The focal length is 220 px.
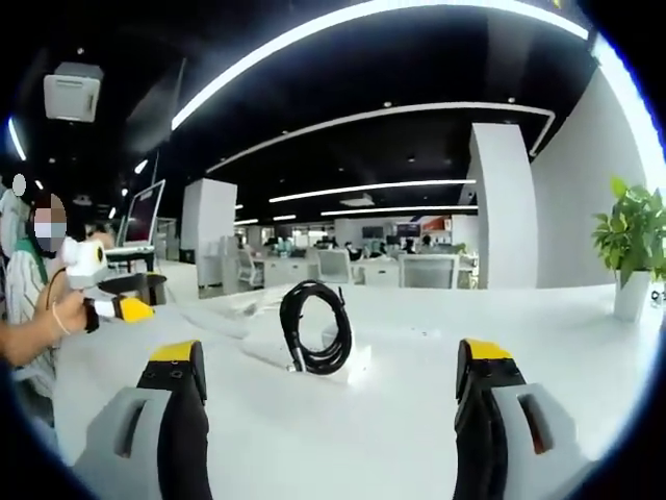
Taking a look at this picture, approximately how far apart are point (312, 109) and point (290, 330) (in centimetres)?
297.2

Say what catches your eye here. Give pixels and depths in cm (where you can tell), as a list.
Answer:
- strip (338, 359): 22.3 cm
- plant (630, 255)
- black coil (317, 325): 50.2 cm

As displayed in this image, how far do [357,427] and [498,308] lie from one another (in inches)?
23.70

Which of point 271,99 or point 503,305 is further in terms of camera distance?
point 271,99

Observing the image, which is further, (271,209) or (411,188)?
(271,209)

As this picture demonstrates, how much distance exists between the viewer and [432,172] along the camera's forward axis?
4013 mm

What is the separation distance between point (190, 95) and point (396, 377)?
308.5 cm

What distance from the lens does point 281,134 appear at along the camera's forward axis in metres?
3.03

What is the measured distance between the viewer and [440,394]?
20.8cm

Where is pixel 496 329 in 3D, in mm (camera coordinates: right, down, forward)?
(378, 184, 374)

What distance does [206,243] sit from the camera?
14.076ft

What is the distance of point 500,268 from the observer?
1.96 meters

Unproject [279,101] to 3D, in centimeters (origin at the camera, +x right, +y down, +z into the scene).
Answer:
(-66.1, -186.7, 227.2)

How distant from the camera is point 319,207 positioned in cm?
504.4

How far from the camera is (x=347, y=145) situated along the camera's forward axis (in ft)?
11.07

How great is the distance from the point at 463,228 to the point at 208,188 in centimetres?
604.6

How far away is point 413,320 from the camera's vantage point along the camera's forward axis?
51.9 cm

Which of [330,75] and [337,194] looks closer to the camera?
[330,75]
